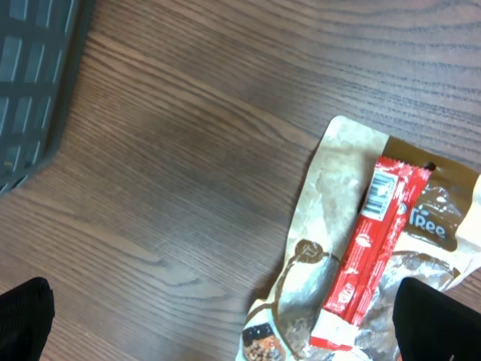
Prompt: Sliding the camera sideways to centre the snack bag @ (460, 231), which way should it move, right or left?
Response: Right

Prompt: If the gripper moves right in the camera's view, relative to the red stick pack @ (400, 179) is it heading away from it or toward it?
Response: Toward it

